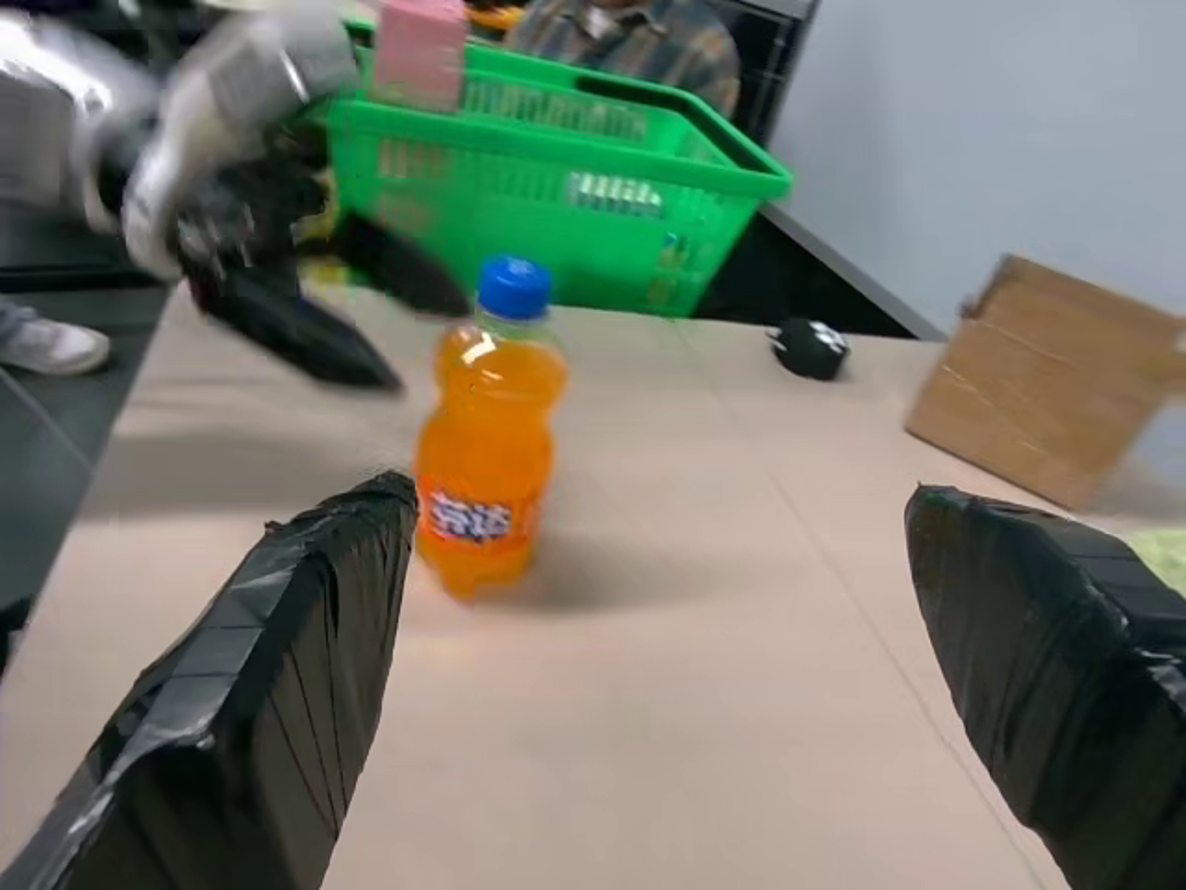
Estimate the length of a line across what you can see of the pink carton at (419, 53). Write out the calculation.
Physical size ≈ 6.6 cm
Edge pixels: (376, 50), (462, 56)
Size in the image = √((462 - 376)² + (56 - 50)²) = 86 px
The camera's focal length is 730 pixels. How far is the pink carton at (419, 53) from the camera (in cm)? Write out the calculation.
Distance = focal length × physical size / size in the image = 730 × 6.6 / 86 = 56.0 cm
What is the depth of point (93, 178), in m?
0.280
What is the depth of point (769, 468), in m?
0.492
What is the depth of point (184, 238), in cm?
26.9
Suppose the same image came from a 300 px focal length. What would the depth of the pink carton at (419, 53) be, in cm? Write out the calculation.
Distance = focal length × physical size / size in the image = 300 × 6.6 / 86 = 23.0 cm
